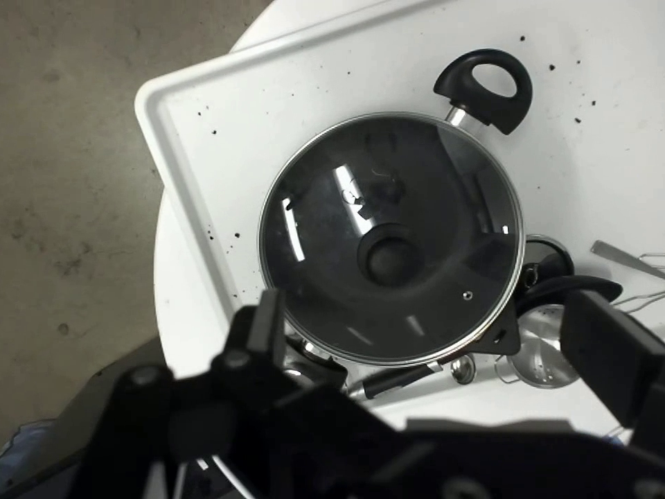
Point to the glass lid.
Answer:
(408, 200)

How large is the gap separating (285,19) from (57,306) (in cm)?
125.6

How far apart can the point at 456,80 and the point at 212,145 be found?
0.28m

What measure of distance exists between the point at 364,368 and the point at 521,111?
342 millimetres

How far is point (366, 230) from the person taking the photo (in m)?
0.49

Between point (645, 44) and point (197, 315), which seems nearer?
point (645, 44)

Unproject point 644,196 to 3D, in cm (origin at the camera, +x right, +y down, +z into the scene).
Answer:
(34.6, -5.9, 57.0)

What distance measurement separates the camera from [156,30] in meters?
1.22

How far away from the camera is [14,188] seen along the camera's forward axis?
4.472ft

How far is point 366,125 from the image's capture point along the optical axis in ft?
1.53

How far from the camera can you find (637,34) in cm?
52.2

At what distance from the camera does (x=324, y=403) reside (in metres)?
0.09

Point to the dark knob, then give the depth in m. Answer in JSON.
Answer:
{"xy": [393, 262], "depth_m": 0.481}

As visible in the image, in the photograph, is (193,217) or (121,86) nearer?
(193,217)

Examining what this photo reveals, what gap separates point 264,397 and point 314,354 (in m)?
0.46

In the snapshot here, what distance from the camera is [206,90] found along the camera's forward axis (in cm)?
55.7

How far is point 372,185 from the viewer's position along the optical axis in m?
0.49

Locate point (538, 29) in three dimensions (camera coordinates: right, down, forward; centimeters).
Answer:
(21.1, -22.5, 52.4)

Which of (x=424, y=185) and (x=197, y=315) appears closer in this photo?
(x=424, y=185)
